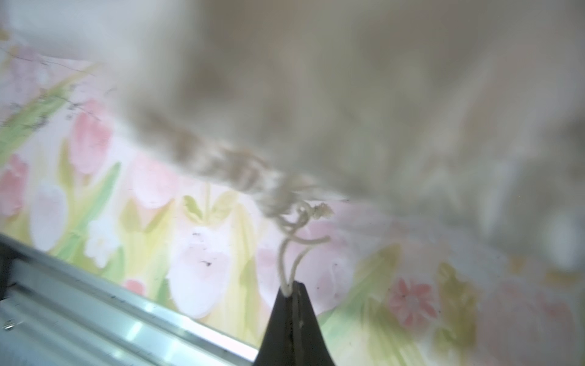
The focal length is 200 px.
Operator: Work out how far pixel [82, 68] is from the camera's viewpoint.
[A] 221 mm [B] 69 mm [C] 124 mm
Robot: A
Operator: Can you tell me whether pixel [249, 289] or pixel [434, 235] is closer to the camera?
[A] pixel [434, 235] [B] pixel [249, 289]
Robot: A
Operator: Estimate the true distance between pixel [82, 68] and pixel [249, 289].
[A] 115 mm [B] 179 mm [C] 279 mm
Robot: C
Operator: So how far is pixel [61, 195] from pixel [434, 235]?
[A] 571 mm [B] 933 mm [C] 350 mm
Robot: C
Operator: Depth estimate for pixel [61, 195], please.
[A] 408 mm [B] 219 mm [C] 117 mm [D] 63 mm
Robot: B
Operator: Which sits in front relative to the camera, pixel [124, 200] or pixel [334, 205]?
[A] pixel [334, 205] [B] pixel [124, 200]
Robot: A
Operator: Give an estimate of the distance between pixel [107, 195] and pixel [124, 200].
Robot: 23 mm.
Operator: distance camera pixel [107, 195]
[A] 58 mm [B] 108 mm [C] 203 mm
Robot: C
